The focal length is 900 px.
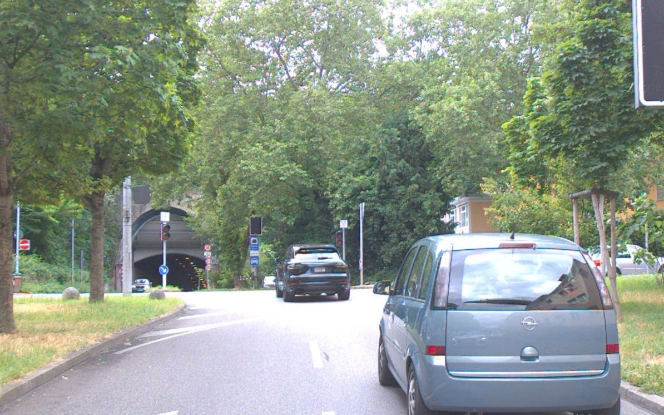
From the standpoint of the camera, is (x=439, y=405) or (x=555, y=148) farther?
(x=555, y=148)

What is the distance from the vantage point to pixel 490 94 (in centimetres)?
4410

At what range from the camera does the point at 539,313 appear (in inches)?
244

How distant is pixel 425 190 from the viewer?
161 feet

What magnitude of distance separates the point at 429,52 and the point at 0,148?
43877mm

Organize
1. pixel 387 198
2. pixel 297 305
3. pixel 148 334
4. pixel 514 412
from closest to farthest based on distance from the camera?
1. pixel 514 412
2. pixel 148 334
3. pixel 297 305
4. pixel 387 198

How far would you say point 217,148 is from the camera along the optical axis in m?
57.6

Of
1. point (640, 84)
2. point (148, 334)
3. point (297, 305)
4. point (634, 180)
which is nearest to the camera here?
point (640, 84)

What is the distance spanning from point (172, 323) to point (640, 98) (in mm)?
11658

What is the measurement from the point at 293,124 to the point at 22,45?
4610cm

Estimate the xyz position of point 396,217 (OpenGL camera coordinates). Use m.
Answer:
(3.41, -0.48, -47.23)

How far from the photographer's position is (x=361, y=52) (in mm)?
58006

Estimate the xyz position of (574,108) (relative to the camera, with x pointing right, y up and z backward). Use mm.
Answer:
(3949, 1535, -14519)

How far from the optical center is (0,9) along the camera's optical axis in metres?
13.7

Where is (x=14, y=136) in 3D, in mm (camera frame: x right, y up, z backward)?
(-5048, 1078, -14593)

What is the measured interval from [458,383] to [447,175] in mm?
42613

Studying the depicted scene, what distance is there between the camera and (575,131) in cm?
1460

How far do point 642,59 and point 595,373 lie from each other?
15.0ft

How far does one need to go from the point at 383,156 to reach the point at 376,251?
5.42 meters

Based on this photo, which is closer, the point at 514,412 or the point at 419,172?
the point at 514,412

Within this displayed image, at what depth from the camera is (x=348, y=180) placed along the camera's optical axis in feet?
161

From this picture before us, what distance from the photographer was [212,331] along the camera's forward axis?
16.5 meters
